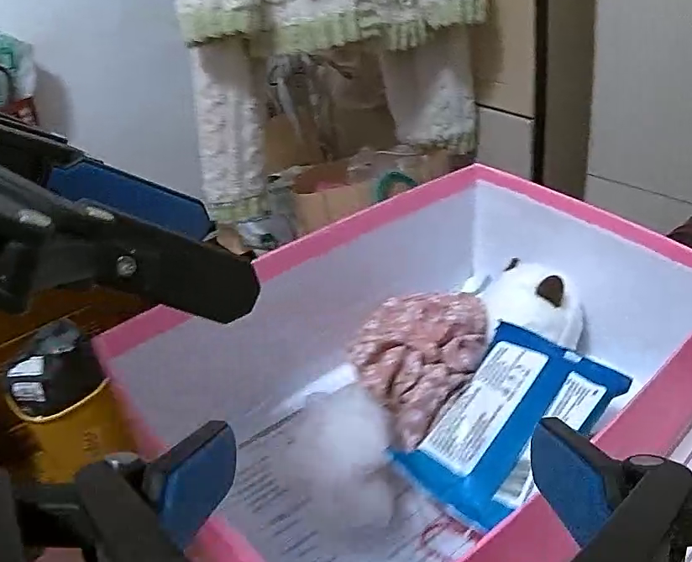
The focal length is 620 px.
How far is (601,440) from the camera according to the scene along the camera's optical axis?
0.22 m

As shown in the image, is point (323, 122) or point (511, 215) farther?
point (323, 122)

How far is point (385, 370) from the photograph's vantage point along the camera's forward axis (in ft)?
1.07

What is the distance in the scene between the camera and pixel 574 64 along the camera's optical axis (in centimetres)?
109.8

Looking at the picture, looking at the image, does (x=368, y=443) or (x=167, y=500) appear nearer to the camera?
(x=167, y=500)

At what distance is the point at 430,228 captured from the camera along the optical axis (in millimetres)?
423

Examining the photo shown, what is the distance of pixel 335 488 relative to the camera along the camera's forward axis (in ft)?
0.96

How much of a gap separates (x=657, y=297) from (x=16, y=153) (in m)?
0.34

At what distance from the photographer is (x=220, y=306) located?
0.16 meters

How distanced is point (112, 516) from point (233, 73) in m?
0.99

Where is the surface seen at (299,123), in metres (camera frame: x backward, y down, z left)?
(-1.579, -0.405, 0.122)

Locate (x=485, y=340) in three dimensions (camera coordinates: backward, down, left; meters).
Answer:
(-0.351, 0.034, -0.080)

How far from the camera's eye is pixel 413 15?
1.05 m

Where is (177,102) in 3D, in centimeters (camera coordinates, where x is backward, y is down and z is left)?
(-153.2, -45.9, 43.7)

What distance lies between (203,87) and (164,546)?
1.02 metres

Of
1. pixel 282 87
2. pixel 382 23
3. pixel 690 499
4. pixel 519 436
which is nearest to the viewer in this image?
pixel 690 499

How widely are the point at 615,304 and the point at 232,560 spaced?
28.6 cm

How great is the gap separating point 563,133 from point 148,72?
1.00m

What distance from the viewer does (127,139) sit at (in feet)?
4.89

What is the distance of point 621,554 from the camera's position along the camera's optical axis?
0.07 meters

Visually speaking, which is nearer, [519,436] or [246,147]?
[519,436]

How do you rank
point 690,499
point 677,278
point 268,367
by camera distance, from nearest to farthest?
1. point 690,499
2. point 677,278
3. point 268,367

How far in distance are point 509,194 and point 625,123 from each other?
65.6 centimetres
